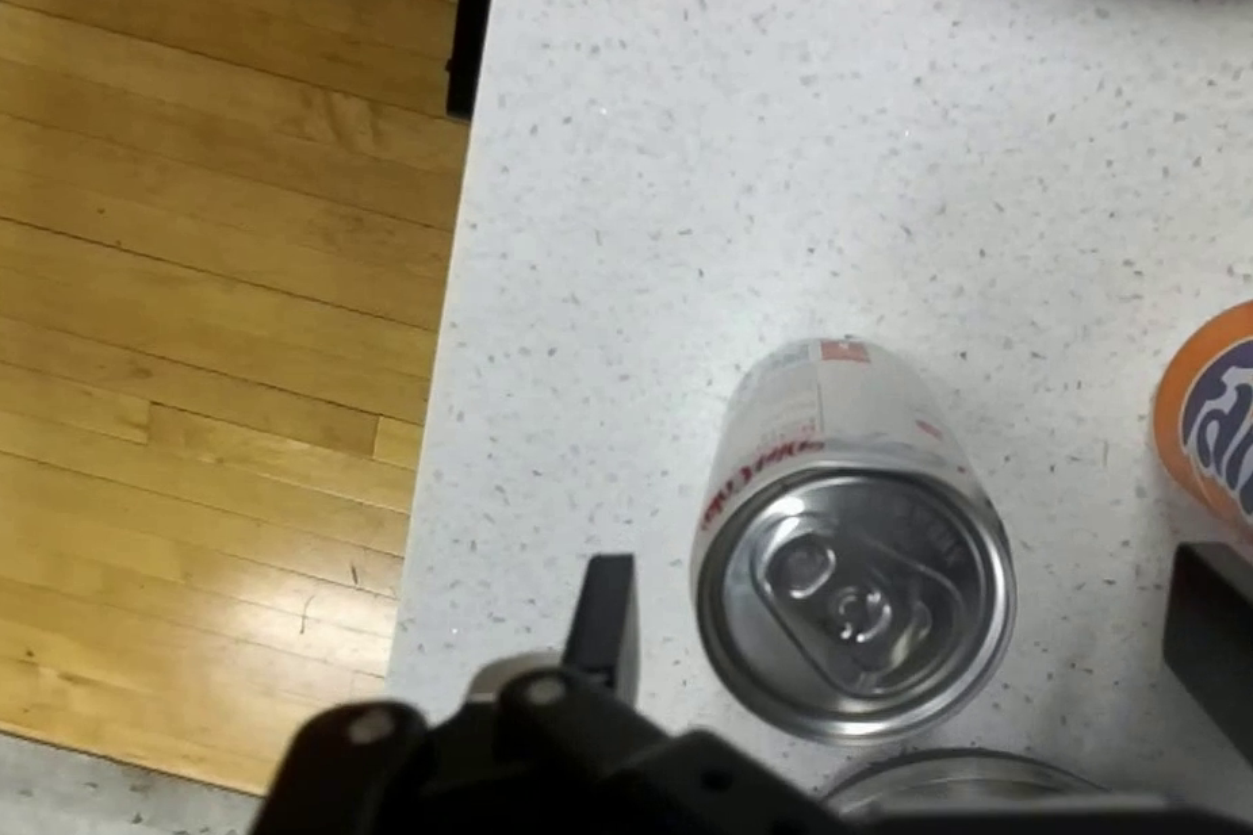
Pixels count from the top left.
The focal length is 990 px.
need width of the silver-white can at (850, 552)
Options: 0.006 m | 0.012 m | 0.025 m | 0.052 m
0.052 m
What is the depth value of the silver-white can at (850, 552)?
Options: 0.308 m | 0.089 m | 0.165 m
0.165 m
